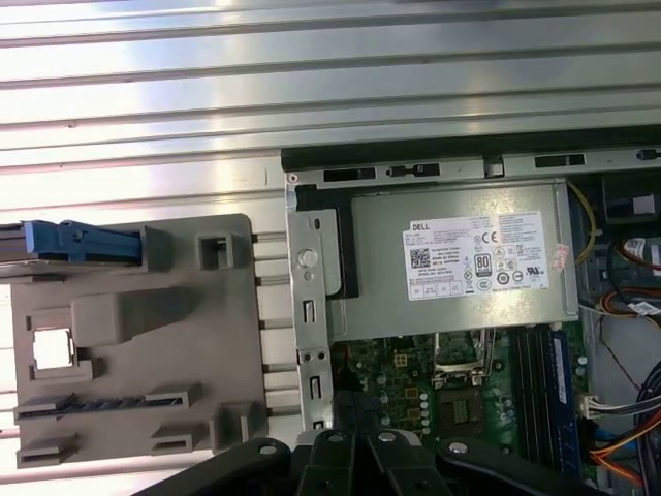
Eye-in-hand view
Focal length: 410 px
1. Let me check the distance from the surface at (465, 463) to the surface at (295, 179).
a) 7cm
b) 11cm
c) 15cm
d) 22cm
c
2. How do the surface at (200, 400) and the surface at (295, 179) compare, which is closer to the camera?
a) the surface at (200, 400)
b) the surface at (295, 179)
b
3. Find the depth of the surface at (465, 463).
a) 93cm
b) 10cm
c) 21cm
d) 45cm
b
4. From where the camera stands, is the surface at (48, 244) or the surface at (643, 115) closer?
a) the surface at (48, 244)
b) the surface at (643, 115)
a
5. Say the depth of the surface at (146, 280).
a) 36cm
b) 17cm
a
6. dist the surface at (643, 115) to the surface at (48, 244)?
a) 11cm
b) 51cm
c) 24cm
b
